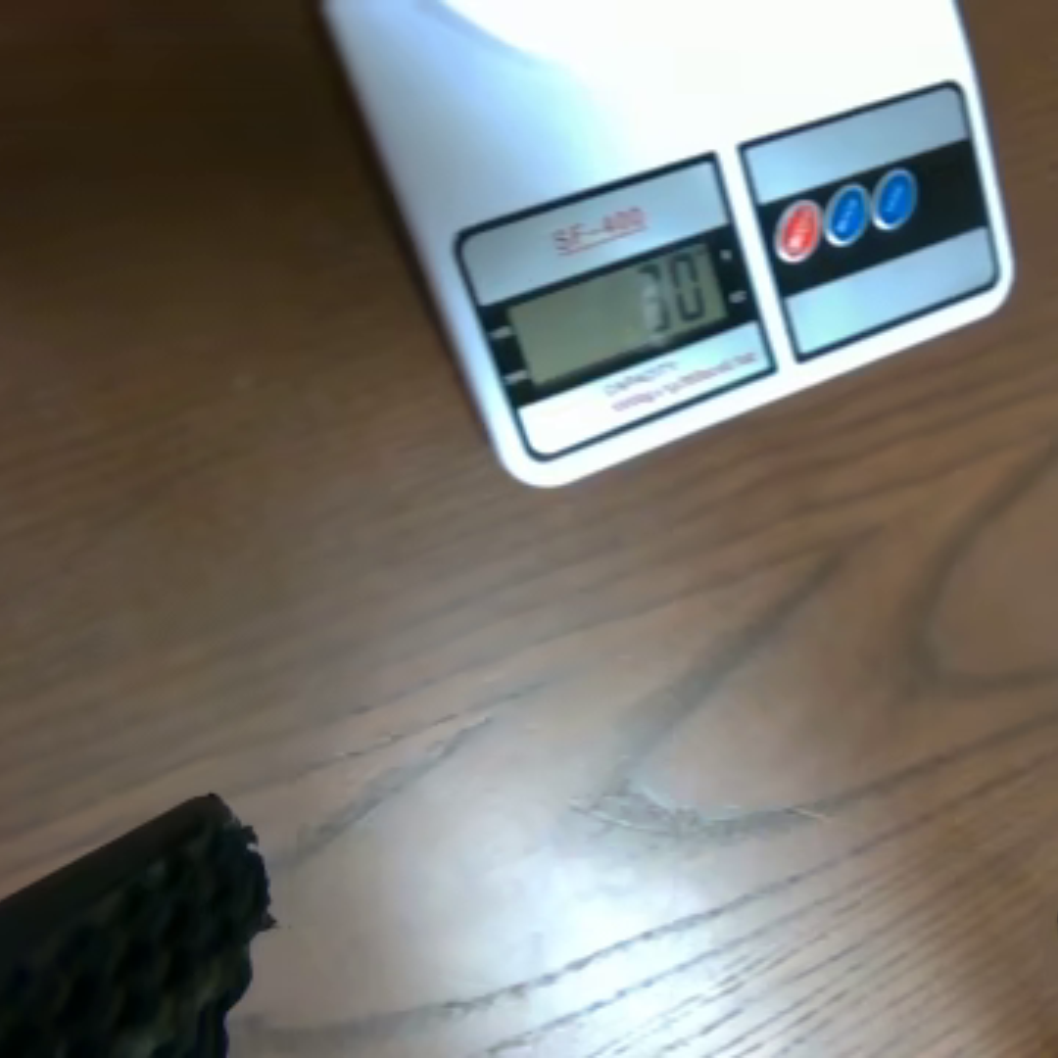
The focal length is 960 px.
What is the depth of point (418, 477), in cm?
23.2
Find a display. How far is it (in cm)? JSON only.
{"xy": [621, 312], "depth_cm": 22.7}
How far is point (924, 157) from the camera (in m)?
0.247
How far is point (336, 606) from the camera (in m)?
0.228
